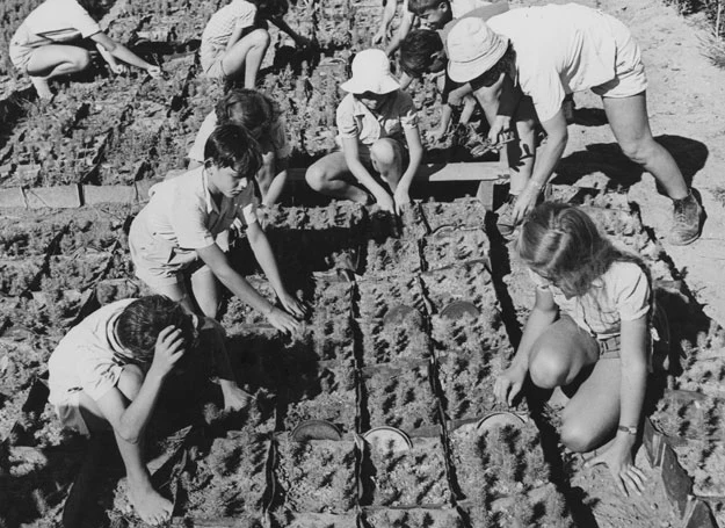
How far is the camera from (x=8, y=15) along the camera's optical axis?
7.90m

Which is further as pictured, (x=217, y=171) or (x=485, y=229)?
(x=485, y=229)

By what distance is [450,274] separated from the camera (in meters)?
4.04

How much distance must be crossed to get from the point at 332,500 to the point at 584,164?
2884mm

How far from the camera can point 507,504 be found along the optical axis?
9.40 ft

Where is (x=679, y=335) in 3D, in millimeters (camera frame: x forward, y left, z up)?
(3596, -1382, -314)

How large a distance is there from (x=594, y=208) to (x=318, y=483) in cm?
220

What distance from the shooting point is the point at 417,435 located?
3189 millimetres

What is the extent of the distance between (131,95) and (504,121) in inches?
127

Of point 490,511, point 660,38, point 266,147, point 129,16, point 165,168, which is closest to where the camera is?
point 490,511

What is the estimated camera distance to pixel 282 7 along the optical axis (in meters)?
7.00

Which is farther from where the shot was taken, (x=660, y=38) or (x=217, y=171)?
(x=660, y=38)

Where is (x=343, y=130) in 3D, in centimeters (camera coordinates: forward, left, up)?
(429, 10, 69)

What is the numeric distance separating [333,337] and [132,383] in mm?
1101

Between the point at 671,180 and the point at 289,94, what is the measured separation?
291cm

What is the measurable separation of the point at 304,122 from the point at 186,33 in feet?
7.06

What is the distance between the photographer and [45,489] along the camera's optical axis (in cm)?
302

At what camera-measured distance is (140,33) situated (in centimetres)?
721

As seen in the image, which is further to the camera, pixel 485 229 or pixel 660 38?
pixel 660 38

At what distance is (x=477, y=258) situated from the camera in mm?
4133

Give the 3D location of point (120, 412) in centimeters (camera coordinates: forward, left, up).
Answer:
(281, 83, -51)

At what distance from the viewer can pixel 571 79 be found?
395 cm

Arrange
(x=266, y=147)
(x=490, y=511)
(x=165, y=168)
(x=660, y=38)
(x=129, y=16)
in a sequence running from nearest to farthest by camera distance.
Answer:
1. (x=490, y=511)
2. (x=266, y=147)
3. (x=165, y=168)
4. (x=660, y=38)
5. (x=129, y=16)
